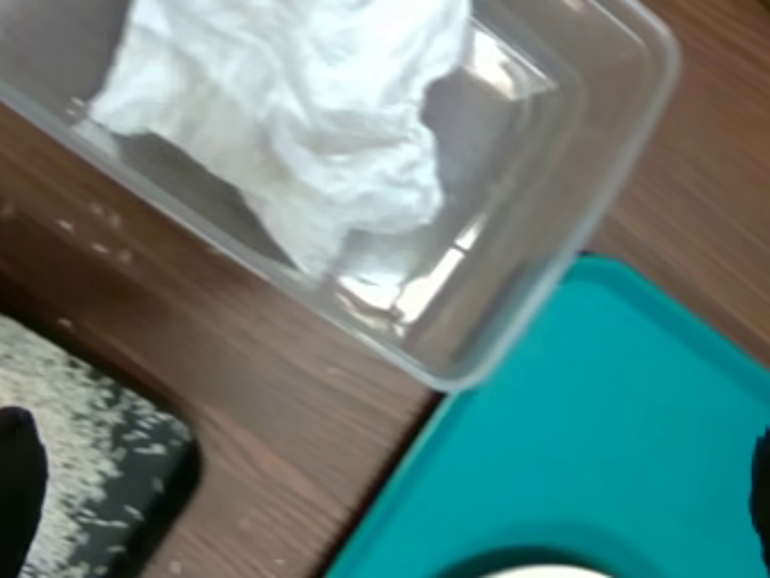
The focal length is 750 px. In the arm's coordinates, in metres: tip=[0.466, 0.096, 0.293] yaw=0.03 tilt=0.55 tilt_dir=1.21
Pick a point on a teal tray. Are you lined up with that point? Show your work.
Teal tray: at (574, 467)
Where the gripper would land: (279, 287)
Offset right in the image ≈ 0.169 m
Offset up in the image ≈ -0.108 m
Image right, in the arm's axes = (cos(yaw), sin(yaw)) = (cos(0.03), sin(0.03)) = (1.000, 0.030)
Image up, in the arm's axes = (-sin(yaw), cos(yaw)) = (-0.030, 1.000)
Move = offset right * image right + offset up * image up = 0.169 * (1.000, 0.030) + (-0.108) * (-0.030, 1.000) = (0.172, -0.103) m
Goal = tip + move = (0.466, 0.096) + (0.172, -0.103) = (0.638, -0.007) m
Distance to move = sqrt(0.172^2 + (-0.103)^2) = 0.200 m
Lined up (within 0.02 m)? 0.200 >= 0.02, so no
